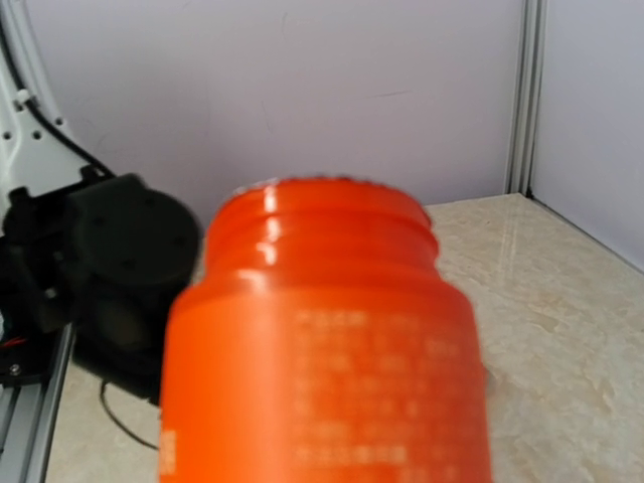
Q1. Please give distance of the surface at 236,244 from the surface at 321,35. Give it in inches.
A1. I'd say 27.6 inches.

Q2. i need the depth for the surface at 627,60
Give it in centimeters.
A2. It's about 61.6 centimeters away.

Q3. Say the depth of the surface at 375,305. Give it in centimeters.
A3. It's 6.5 centimeters away.

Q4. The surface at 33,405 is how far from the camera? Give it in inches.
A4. Maybe 17.4 inches.

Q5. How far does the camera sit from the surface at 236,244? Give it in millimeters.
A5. It's 78 millimeters away.

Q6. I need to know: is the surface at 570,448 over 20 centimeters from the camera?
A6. yes

